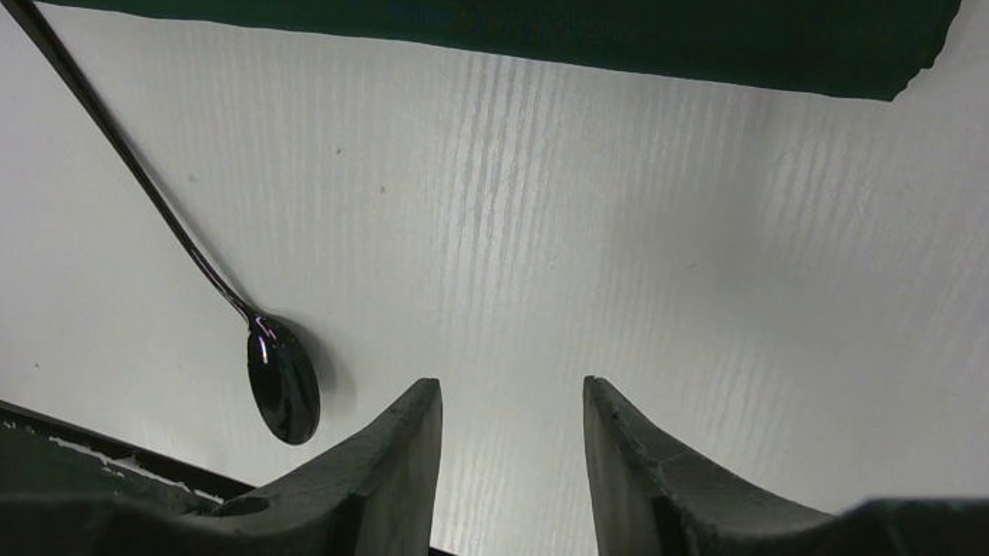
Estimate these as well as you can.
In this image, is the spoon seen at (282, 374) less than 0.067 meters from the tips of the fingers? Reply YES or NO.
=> NO
